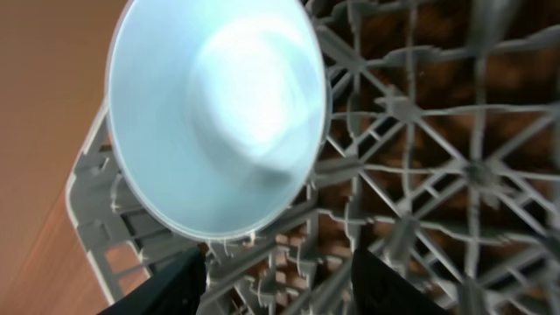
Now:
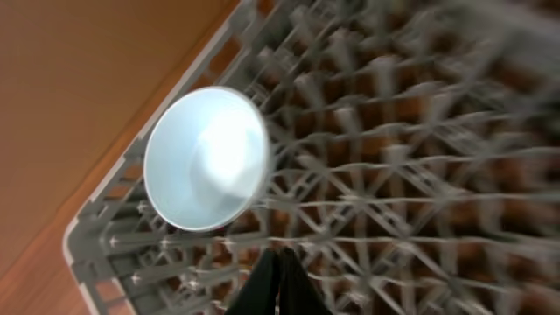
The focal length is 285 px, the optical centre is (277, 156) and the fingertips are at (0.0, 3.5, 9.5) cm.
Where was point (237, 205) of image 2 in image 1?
[277, 186]
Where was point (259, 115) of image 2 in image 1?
[306, 17]
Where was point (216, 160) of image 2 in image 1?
[235, 99]
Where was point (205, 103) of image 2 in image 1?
out of view
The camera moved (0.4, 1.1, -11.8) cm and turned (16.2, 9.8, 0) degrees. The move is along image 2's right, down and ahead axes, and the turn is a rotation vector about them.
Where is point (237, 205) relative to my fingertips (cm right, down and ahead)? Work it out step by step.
Same point in image 1: (277, 186)
Lens distortion: small
Corrected for the turn = (277, 186) rotated by (-16.2, -9.8, 0) degrees = (226, 274)
Parallax in y = 274 - 205 = 69 px
Pixels from centre = 274 - 156 = 118 px
Depth = (focal length * move down - pixels from centre * move ahead) / parallax = (285 * 1.1 - 118 * (-11.8)) / 69 = (313.5 - (-1392.4)) / 69 = 1705.9 / 69 = 24.7 cm
Right of the camera = (x - centre x) * depth / focal length = (237 - 277) * 24.7 / 285 = -3.5 cm
Down from the camera = (y - centre y) * depth / focal length = (205 - 156) * 24.7 / 285 = 4.2 cm
From the fingertips = (right, down, depth) - fingertips = (-3.5, 4.2, 24.7) - (0.0, 3.5, 9.5) = (-3.5, 0.7, 15.2) cm
Between the fingers? no
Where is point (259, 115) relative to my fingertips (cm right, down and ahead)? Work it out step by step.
Same point in image 1: (306, 17)
Lens distortion: small
Corrected for the turn = (306, 17) rotated by (-16.2, -9.8, 0) degrees = (256, 107)
Parallax in y = 107 - 115 = -8 px, too small to triangulate
Depth by eye ~ 21.8 cm
Right of the camera = (x - centre x) * depth / focal length = (259 - 277) * 21.8 / 285 = -1.4 cm
Down from the camera = (y - centre y) * depth / focal length = (115 - 156) * 21.8 / 285 = -3.1 cm
From the fingertips = (right, down, depth) - fingertips = (-1.4, -3.1, 21.8) - (0.0, 3.5, 9.5) = (-1.4, -6.6, 12.3) cm
Between the fingers? no
